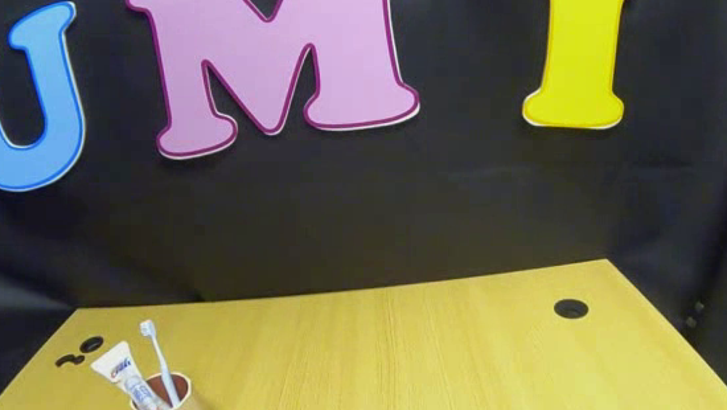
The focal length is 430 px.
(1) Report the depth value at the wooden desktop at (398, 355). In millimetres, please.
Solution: roughly 542 millimetres
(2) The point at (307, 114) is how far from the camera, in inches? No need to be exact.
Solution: roughly 21 inches
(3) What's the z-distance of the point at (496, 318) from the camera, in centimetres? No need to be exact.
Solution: roughly 59 centimetres
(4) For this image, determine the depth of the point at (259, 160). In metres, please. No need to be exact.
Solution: roughly 0.57 metres
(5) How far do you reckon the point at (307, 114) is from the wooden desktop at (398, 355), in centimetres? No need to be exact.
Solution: roughly 39 centimetres
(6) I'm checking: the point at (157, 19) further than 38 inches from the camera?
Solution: no
